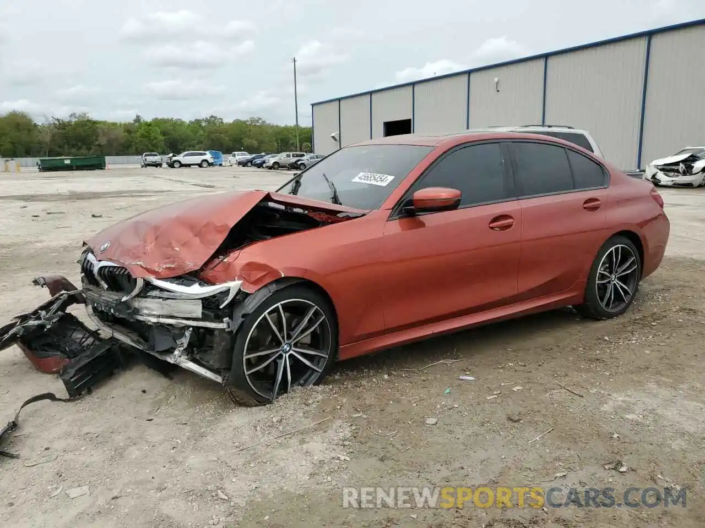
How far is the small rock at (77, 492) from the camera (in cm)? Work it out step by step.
Edges: (66, 494), (89, 487)
Physical span: about 11.2 cm
Span in the image = sqrt((89 - 66)^2 + (494 - 487)^2) = 24 px
Focal length: about 580 px
Depth = focal length * physical span / span in the image = 580 * 11.2 / 24 = 270.7 cm
